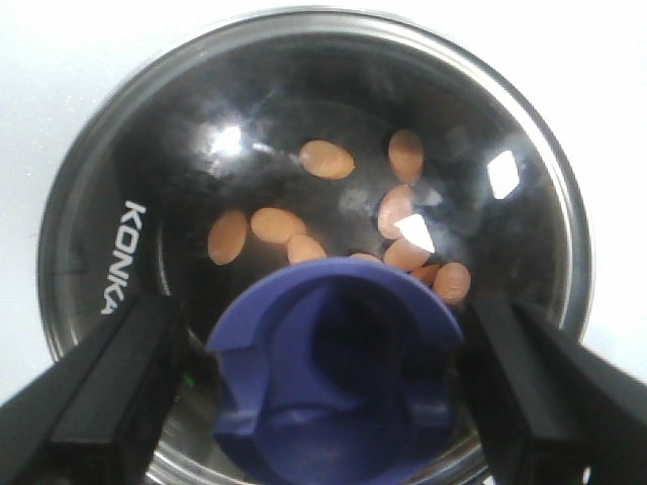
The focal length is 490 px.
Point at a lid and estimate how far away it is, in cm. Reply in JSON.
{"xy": [295, 135], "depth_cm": 22.1}
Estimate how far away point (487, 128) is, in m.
0.165
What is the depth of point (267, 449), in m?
0.098
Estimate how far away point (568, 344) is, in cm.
8.8
